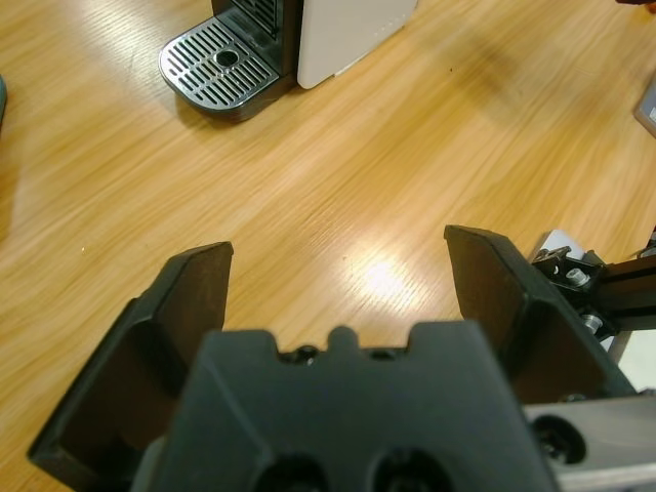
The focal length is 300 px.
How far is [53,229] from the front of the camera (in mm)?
223

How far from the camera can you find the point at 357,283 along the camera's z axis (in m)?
0.261

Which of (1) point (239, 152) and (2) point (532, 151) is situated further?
(2) point (532, 151)

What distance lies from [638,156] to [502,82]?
0.209 m

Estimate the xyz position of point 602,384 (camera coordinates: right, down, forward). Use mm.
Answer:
(53, 24, 59)

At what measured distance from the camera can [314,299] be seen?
0.820ft

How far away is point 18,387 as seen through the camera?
194mm

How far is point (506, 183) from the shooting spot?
1.060ft

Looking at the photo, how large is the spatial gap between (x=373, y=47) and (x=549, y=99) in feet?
0.752

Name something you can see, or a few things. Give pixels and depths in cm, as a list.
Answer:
- drip tray (220, 65): 25.8 cm

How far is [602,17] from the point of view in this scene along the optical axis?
448 mm

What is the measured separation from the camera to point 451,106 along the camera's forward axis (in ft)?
1.094

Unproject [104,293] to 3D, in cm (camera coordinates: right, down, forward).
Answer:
(-16.7, 2.0, 21.9)

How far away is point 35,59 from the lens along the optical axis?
250mm

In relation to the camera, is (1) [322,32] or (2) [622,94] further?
(2) [622,94]

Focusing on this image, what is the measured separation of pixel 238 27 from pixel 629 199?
46.7cm

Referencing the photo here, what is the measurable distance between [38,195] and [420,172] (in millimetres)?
322
